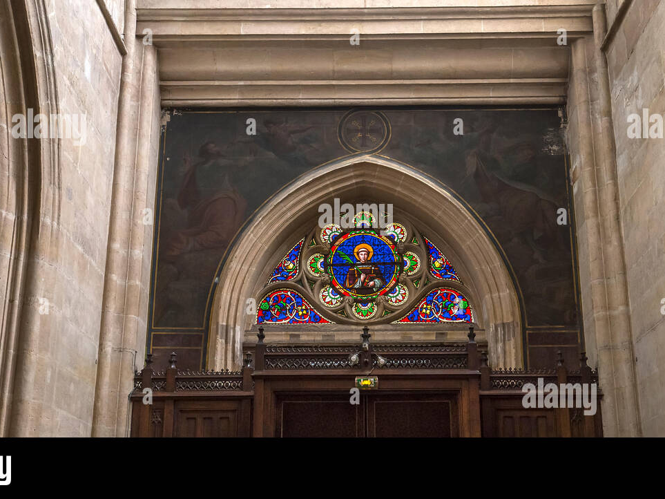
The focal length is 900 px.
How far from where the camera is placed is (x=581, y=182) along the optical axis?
35.6 ft

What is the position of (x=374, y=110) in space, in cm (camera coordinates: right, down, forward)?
(58, -189, 1230)

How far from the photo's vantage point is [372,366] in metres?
9.87

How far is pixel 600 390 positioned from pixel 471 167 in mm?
3496

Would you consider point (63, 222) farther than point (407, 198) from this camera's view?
No

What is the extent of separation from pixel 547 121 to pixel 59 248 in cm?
670

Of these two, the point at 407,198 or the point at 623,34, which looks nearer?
the point at 623,34

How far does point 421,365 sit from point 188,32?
517 centimetres

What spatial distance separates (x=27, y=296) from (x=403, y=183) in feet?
18.5

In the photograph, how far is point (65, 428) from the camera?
342 inches

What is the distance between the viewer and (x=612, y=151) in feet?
34.6

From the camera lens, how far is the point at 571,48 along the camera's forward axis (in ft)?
37.6

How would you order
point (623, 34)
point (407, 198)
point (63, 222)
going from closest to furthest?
point (63, 222) < point (623, 34) < point (407, 198)

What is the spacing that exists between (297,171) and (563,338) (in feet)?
13.4

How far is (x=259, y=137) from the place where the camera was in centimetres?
1219

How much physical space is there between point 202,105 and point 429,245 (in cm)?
364

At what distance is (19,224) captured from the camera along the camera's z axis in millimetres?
8082

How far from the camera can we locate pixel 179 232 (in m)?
11.7

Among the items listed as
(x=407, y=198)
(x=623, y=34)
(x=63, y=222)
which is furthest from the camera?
(x=407, y=198)

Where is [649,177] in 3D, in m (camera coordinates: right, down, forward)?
(3.26, -0.73, 9.19)

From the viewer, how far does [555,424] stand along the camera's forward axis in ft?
32.2

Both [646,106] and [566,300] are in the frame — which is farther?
[566,300]

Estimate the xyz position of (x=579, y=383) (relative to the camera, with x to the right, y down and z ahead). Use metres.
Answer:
(2.76, 1.49, 10.00)
